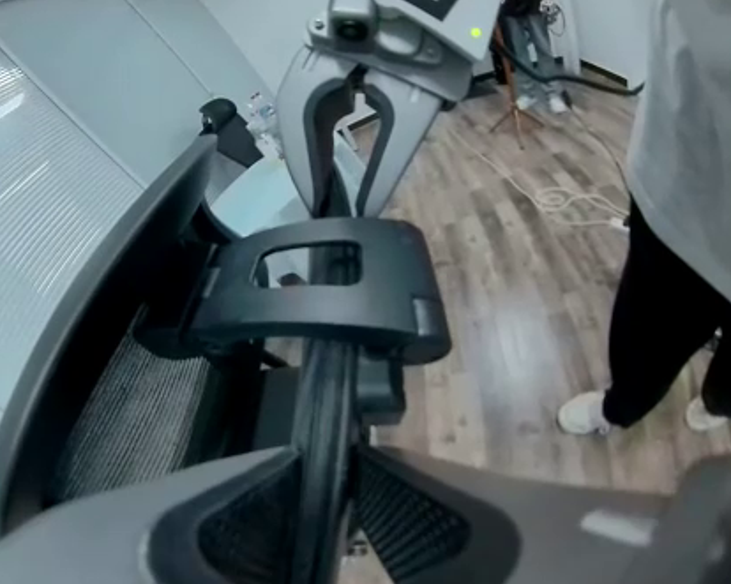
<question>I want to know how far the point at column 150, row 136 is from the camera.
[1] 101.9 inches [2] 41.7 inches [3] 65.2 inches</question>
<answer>2</answer>
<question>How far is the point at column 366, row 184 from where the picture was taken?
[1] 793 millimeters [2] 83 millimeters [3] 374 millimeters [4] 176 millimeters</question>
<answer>4</answer>
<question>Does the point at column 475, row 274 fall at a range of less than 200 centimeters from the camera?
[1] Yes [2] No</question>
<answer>1</answer>
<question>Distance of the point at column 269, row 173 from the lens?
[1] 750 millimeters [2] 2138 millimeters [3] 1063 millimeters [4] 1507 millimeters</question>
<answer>3</answer>
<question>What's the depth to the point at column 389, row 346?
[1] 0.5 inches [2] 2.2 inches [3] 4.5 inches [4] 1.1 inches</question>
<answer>3</answer>
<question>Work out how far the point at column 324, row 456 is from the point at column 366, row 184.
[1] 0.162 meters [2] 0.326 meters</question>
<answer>1</answer>
